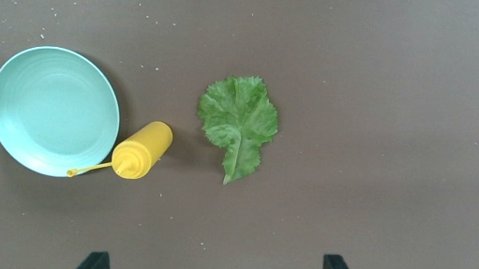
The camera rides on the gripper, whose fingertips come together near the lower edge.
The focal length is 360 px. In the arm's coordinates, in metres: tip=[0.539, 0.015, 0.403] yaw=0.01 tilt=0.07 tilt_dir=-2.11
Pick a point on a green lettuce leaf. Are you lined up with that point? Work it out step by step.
Green lettuce leaf: pixel (238, 122)
Where the gripper would land: (243, 125)
Error right in the picture ≈ -0.008 m
Error up in the picture ≈ 0.004 m
Picture right, in the arm's axes = (cos(yaw), sin(yaw)) = (cos(0.01), sin(0.01)) = (1.000, 0.010)
Picture up, in the arm's axes = (-sin(yaw), cos(yaw)) = (-0.010, 1.000)
Move = error right × picture right + error up × picture up = -0.008 × (1.000, 0.010) + 0.004 × (-0.010, 1.000) = (-0.008, 0.004) m
Goal = tip + move = (0.539, 0.015) + (-0.008, 0.004) = (0.531, 0.019) m
Length of the move = √((-0.008)² + 0.004²) = 0.009 m
Lined up (within 0.02 m)? 0.009 < 0.02, so yes
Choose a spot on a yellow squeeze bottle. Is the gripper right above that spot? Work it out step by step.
Yellow squeeze bottle: pixel (141, 150)
Where the gripper would land: (243, 125)
Error right in the picture ≈ -0.118 m
Error up in the picture ≈ -0.008 m
Picture right, in the arm's axes = (cos(yaw), sin(yaw)) = (cos(0.01), sin(0.01)) = (1.000, 0.010)
Picture up, in the arm's axes = (-sin(yaw), cos(yaw)) = (-0.010, 1.000)
Move = error right × picture right + error up × picture up = -0.118 × (1.000, 0.010) + (-0.008) × (-0.010, 1.000) = (-0.118, -0.009) m
Goal = tip + move = (0.539, 0.015) + (-0.118, -0.009) = (0.421, 0.006) m
Length of the move = √((-0.118)² + (-0.009)²) = 0.118 m
Lined up (within 0.02 m)? 0.118 ≥ 0.02, so no
